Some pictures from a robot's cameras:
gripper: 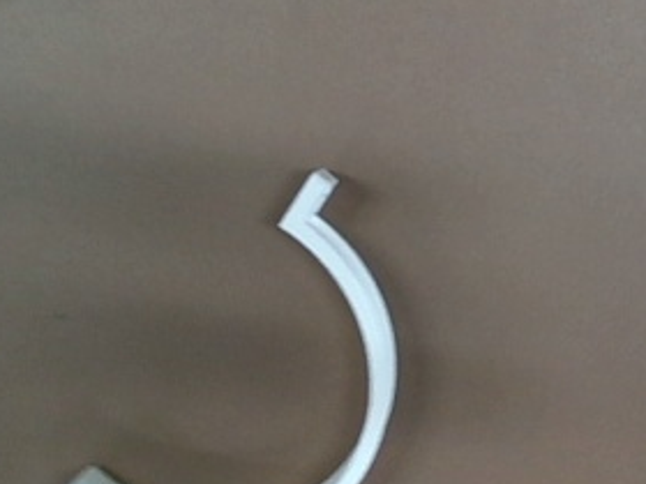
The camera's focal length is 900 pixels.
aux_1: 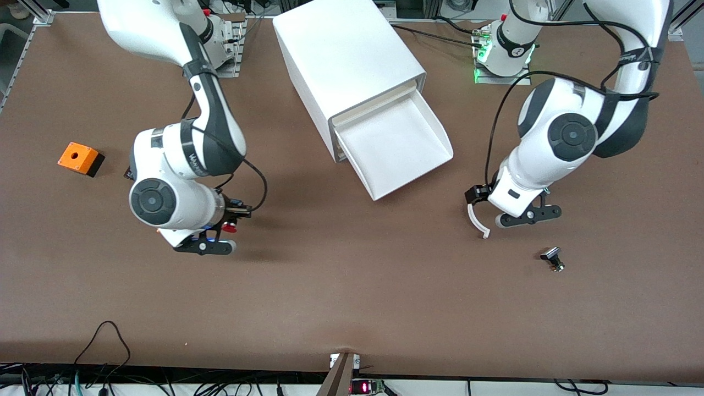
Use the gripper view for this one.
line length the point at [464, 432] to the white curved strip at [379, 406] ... 4 centimetres
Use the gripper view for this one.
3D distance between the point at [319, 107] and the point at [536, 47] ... 9 centimetres
